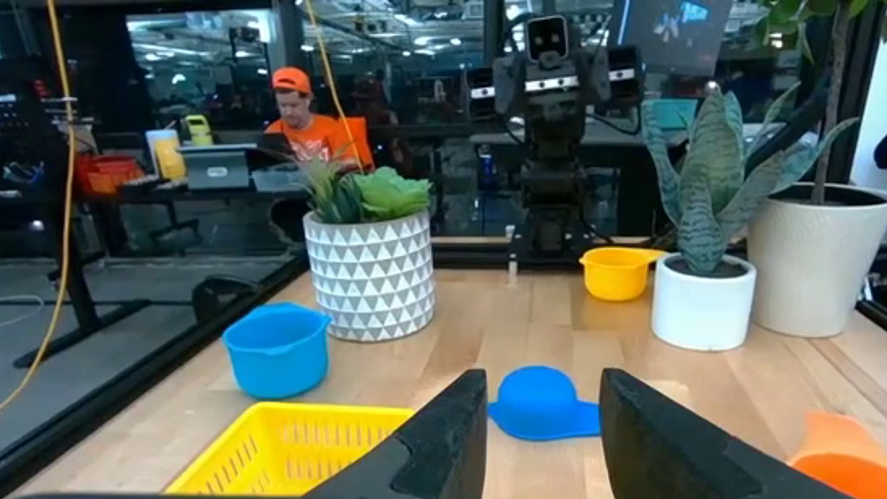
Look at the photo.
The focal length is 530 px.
- the light blue cup at 284,370 left/right of gripper: Left
- fingertip approach distance the light blue cup at 284,370: 29.1cm
